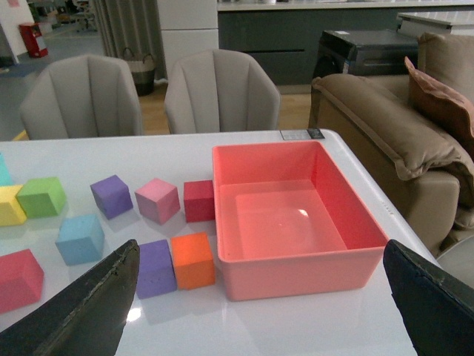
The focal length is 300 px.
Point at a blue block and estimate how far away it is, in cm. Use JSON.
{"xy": [79, 242], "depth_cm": 47.9}
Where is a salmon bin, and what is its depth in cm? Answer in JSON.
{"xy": [298, 233], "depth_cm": 56.3}
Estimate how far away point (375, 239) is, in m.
0.433
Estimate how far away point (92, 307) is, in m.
0.072
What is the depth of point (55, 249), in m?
0.536
